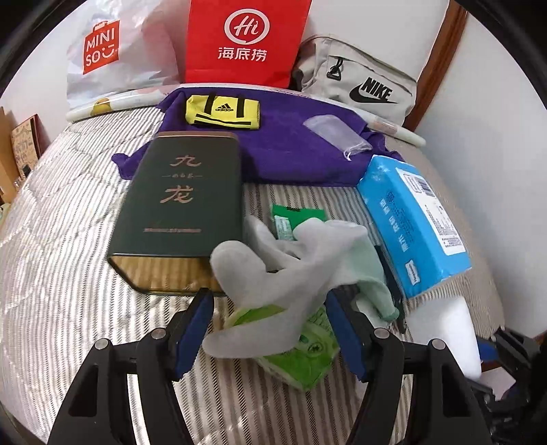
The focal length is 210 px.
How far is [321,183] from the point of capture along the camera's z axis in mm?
238

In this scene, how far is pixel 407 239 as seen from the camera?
0.175m

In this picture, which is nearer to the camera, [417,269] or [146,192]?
[146,192]

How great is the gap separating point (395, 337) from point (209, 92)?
0.383 m

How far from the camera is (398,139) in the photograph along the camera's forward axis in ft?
1.446

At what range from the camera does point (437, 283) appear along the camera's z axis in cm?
13.8

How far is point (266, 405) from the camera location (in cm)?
11.2

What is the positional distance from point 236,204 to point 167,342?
82mm

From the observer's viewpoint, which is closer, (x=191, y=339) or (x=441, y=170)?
(x=191, y=339)

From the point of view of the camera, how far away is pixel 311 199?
22.6cm

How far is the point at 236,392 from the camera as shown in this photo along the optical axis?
0.113 meters

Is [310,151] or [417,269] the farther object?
[310,151]

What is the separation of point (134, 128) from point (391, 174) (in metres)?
0.362

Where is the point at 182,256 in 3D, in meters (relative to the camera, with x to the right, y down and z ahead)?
(-0.042, 0.009, 0.095)

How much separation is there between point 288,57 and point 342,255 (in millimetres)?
428

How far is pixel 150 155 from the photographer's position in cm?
12.8

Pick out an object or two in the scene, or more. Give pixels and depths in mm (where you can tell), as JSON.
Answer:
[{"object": "clear small bag", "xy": [336, 132]}, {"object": "wipes packet", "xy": [301, 346], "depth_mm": 115}, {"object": "tissue pack", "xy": [413, 219], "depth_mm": 164}, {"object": "folded pouch", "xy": [222, 110], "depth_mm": 258}, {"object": "towel", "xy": [280, 151]}, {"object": "tin box", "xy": [181, 205], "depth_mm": 108}]

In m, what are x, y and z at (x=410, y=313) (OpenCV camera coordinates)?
(0.145, 0.079, 0.172)
